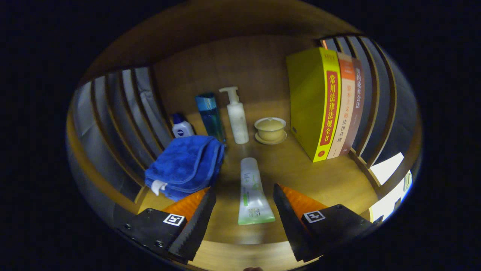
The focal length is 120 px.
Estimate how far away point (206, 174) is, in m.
0.221
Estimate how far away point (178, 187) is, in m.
0.194
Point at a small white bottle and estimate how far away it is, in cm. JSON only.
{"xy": [236, 112], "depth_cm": 32.7}
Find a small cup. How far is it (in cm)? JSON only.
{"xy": [269, 126], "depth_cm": 31.4}
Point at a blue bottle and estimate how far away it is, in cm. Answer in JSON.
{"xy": [204, 99], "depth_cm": 28.4}
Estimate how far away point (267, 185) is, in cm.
22.7
